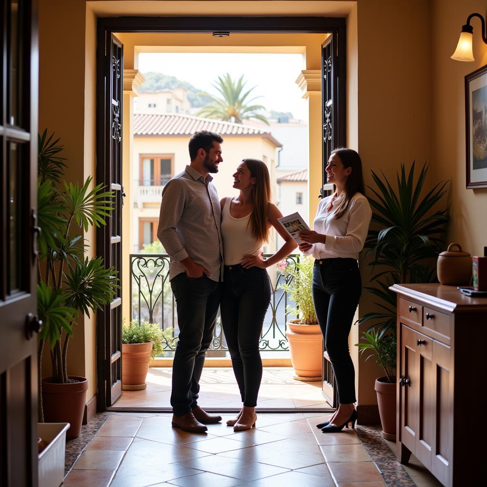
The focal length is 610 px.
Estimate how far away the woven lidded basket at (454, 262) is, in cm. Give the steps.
Edges: (454, 243), (454, 286)
Physical size ≈ 21.6 cm
Size in the image = 286 - 243 = 43 px
Distance = focal length × physical size / size in the image = 610 × 21.6 / 43 = 306.4 cm
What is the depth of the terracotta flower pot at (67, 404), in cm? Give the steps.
Edges: (69, 377), (69, 439)
Physical size ≈ 37.2 cm
Size in the image = 439 - 377 = 62 px
Distance = focal length × physical size / size in the image = 610 × 37.2 / 62 = 366.0 cm
